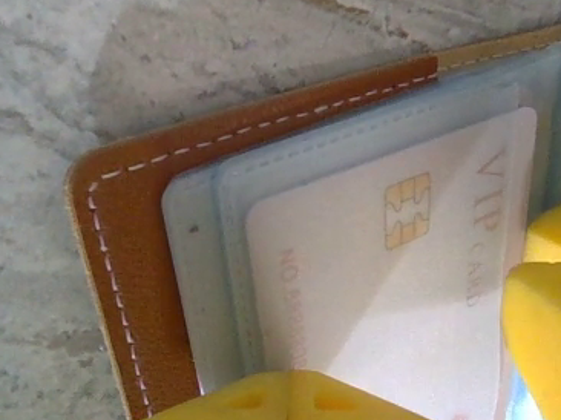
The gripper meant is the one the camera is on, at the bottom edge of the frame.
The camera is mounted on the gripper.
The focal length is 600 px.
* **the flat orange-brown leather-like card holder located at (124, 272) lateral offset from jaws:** 21 millimetres left
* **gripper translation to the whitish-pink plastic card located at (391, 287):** 17 millimetres right / 14 millimetres up / 12 millimetres forward
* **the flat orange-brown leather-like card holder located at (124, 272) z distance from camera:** 79 millimetres
